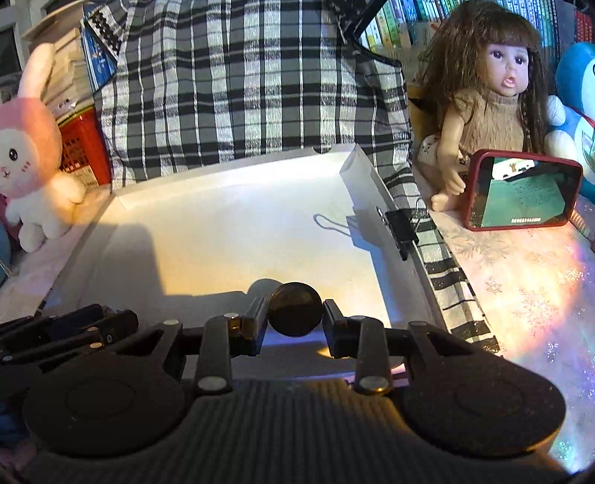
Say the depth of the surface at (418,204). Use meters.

Roughly 0.245 m.

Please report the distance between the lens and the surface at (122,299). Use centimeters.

The camera is 20.7 cm from the surface at (122,299).

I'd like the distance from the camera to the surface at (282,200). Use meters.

I'd say 0.277 m.

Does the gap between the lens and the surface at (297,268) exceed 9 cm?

yes

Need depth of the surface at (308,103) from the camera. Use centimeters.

The surface at (308,103) sits about 28.5 cm away.

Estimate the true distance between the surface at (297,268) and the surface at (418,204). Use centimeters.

That's roughly 13.2 cm.

